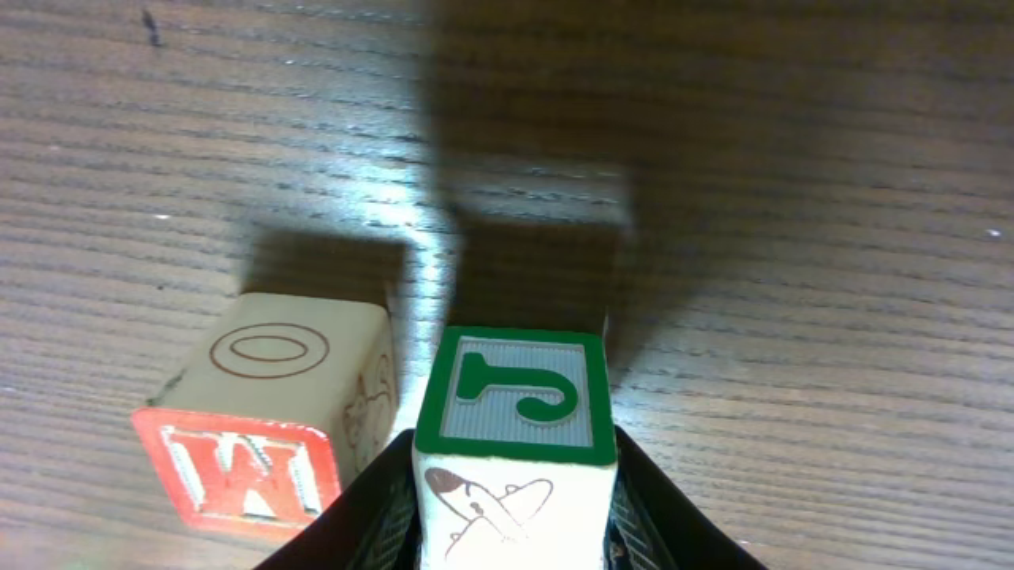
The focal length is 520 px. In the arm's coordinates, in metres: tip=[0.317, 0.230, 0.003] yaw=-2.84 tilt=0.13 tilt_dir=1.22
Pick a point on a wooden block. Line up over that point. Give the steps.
Wooden block: at (520, 395)
Going straight down, the gripper lands at: (501, 471)
Gap right in the image ≈ 0.004 m
Gap up in the image ≈ 0.022 m
Image right, in the arm's axes = (cos(yaw), sin(yaw)) = (cos(-2.84), sin(-2.84)) = (-0.955, -0.297)
Image up, in the arm's axes = (-sin(yaw), cos(yaw)) = (0.297, -0.955)
Move = gap right × image right + gap up × image up = 0.004 × (-0.955, -0.297) + 0.022 × (0.297, -0.955) = (0.003, -0.022) m
Goal = tip + move = (0.317, 0.230) + (0.003, -0.022) = (0.320, 0.208) m
Length of the move = √(0.003² + (-0.022)²) = 0.022 m
Already lined up (within 0.02 m)? 0.022 ≥ 0.02, so no
